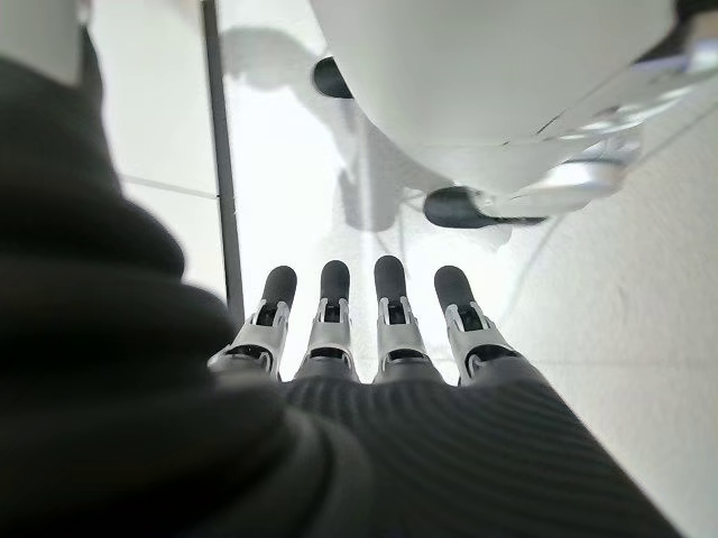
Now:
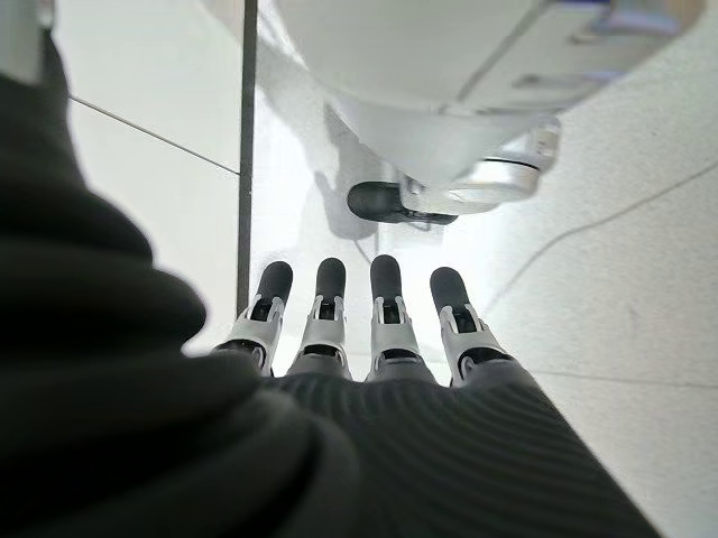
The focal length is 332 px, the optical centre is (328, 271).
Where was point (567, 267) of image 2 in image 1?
[551, 253]
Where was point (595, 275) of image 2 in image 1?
[580, 259]
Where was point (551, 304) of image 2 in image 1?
[538, 292]
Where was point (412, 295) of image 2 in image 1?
hidden
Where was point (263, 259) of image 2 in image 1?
[252, 271]
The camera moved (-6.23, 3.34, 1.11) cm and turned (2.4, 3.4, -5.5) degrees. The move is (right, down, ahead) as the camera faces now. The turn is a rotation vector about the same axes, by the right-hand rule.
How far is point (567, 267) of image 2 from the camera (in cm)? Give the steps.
Same point in image 1: (551, 253)
Lens distortion: small
Without the rotation = (551, 253) rotated by (-2.4, -3.4, 5.5) degrees = (523, 287)
Disparity in x = 523 − 567 = -44 px
Pixels from centre = 523 − 328 = 195 px
Depth = (focal length × move right − pixels from centre × move ahead) / disparity = (332 × (-6.23) − 195 × 1.11) / (-44) = (-2068.36 − 216.45) / (-44) = -2284.81 / (-44) = 51.9 cm
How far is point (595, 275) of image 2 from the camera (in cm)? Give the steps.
Same point in image 1: (580, 259)
Lens distortion: small
Without the rotation = (580, 259) rotated by (-2.4, -3.4, 5.5) degrees = (550, 295)
Disparity in x = 550 − 595 = -45 px
Pixels from centre = 550 − 328 = 222 px
Depth = (focal length × move right − pixels from centre × move ahead) / disparity = (332 × (-6.23) − 222 × 1.11) / (-45) = (-2068.36 − 246.42) / (-45) = -2314.78 / (-45) = 51.4 cm
